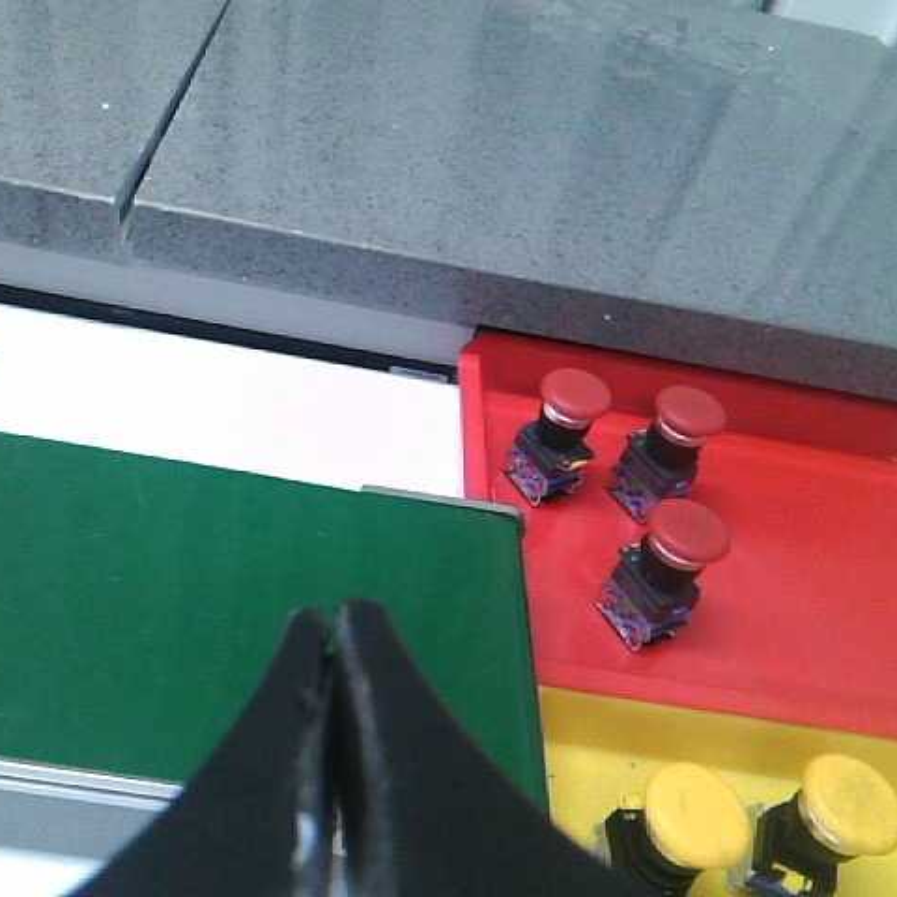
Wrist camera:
1. Considering only the vertical axis of the image, is the red button at (x=576, y=393) down or up from the yellow tray at (x=604, y=742)?
Up.
2. Imagine someone sliding the red tray at (x=808, y=630) over to the yellow tray at (x=604, y=742). Right or left, in the image?
Left.
3. width of the red button at (x=576, y=393) more than 20mm?
Yep.
4. Going by the photo, to move the red button at (x=576, y=393) to where the red tray at (x=808, y=630) is, would you go right or left?
Right.
